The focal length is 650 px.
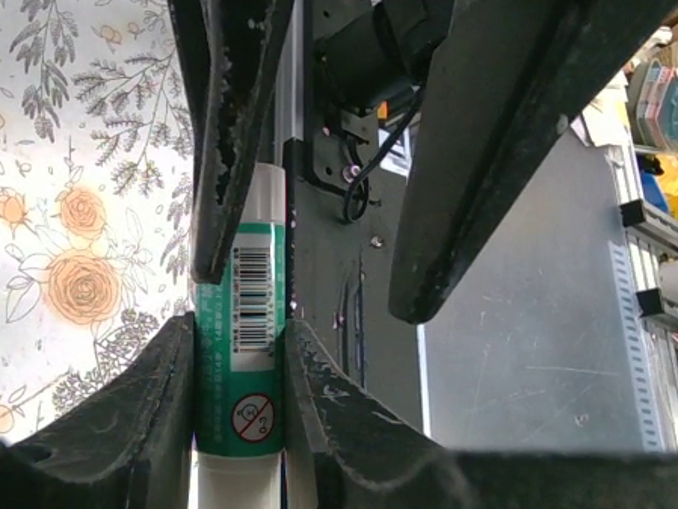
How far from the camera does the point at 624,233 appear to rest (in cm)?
81.7

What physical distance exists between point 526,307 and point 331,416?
556 millimetres

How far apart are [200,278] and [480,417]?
451 millimetres

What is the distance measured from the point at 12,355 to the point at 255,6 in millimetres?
262

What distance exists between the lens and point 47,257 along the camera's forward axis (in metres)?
0.316

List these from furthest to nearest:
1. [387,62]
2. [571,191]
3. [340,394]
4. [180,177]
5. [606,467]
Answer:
[571,191] → [387,62] → [180,177] → [340,394] → [606,467]

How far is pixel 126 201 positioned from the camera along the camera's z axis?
358 millimetres

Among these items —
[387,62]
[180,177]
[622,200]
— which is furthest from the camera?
[622,200]

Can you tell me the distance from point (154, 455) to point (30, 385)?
9.91 inches

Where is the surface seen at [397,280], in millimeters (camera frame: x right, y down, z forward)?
(11, 5, 130)

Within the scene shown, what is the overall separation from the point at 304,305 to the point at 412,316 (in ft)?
1.018

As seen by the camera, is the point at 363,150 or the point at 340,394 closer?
the point at 340,394

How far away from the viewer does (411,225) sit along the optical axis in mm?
129

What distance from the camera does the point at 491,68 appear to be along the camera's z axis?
111 millimetres

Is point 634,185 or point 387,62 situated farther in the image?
point 634,185

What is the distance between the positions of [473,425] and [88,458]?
1.570 ft

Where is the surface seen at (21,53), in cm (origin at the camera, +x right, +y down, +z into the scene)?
(-17.5, -11.1, 33.6)

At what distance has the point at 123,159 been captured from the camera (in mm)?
364

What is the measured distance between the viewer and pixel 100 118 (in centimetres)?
36.0

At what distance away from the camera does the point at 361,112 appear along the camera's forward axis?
19.97 inches

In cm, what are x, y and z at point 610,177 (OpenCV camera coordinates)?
(32.5, -9.3, 83.5)

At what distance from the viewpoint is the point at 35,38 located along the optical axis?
344mm

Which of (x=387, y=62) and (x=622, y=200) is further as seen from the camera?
(x=622, y=200)
